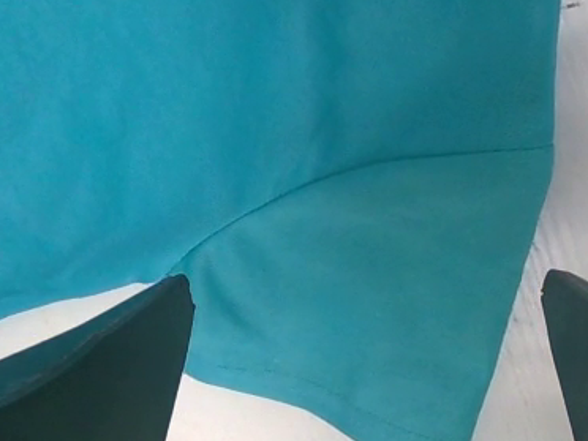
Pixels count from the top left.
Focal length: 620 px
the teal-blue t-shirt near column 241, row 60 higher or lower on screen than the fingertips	higher
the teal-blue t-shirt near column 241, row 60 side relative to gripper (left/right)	left
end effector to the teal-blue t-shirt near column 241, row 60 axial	12 cm
